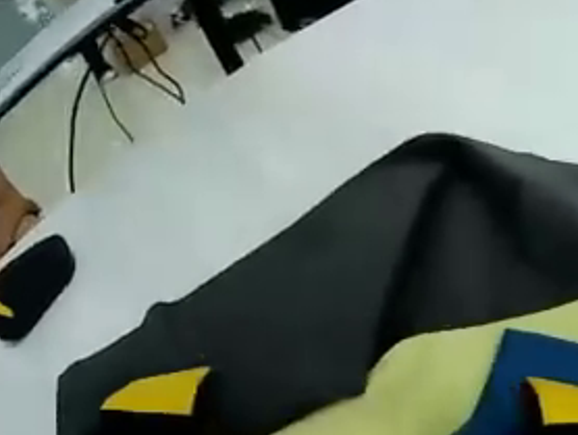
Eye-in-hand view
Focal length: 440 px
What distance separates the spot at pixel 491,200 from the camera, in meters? It's 0.180 meters away.
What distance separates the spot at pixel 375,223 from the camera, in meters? It's 0.202 meters away.
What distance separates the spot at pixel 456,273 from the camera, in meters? It's 0.171 meters away.
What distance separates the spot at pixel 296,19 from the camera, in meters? It's 2.298 meters away.
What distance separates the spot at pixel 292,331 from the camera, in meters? It's 0.185 meters away.
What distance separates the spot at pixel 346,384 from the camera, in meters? It's 0.152 meters away.
